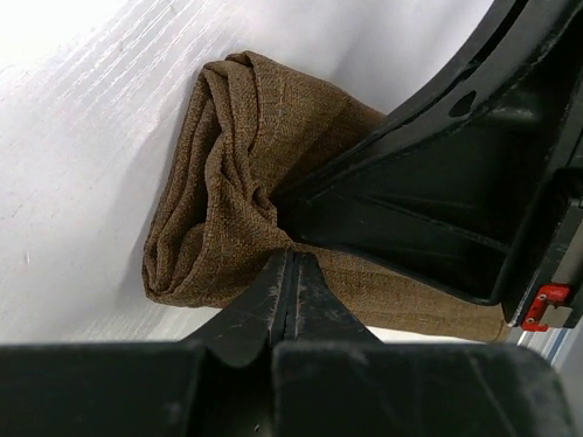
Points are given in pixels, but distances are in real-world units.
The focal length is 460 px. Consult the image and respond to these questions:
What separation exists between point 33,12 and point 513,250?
146mm

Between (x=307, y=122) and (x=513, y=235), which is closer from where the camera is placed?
(x=513, y=235)

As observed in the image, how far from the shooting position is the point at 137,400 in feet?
0.11

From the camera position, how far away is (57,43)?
0.416ft

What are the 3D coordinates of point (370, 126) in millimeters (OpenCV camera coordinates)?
(30, -35, 173)

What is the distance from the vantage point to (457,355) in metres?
0.03

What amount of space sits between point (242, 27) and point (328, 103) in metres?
0.04

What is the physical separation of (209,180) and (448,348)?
115 mm

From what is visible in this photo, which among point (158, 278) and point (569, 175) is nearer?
point (569, 175)

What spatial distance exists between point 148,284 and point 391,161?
85 mm

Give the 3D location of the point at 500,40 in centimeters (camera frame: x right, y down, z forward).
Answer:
(5.6, -4.8, 11.8)

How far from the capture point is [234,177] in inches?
5.72

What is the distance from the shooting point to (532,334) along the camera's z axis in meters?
0.34

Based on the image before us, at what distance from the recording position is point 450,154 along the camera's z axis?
125 mm

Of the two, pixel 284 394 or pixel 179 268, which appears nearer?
pixel 284 394

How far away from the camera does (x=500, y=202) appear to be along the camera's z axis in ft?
0.42

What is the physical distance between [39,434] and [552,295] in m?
0.12

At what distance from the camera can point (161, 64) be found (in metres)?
0.14

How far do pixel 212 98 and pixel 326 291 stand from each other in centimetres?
7.9

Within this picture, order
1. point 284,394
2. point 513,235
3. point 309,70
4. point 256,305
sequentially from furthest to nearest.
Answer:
1. point 309,70
2. point 513,235
3. point 256,305
4. point 284,394

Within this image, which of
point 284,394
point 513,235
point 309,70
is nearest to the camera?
point 284,394

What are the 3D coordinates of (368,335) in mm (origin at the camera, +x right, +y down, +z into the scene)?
(14, 21, 80)

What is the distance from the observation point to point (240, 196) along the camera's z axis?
0.14 metres
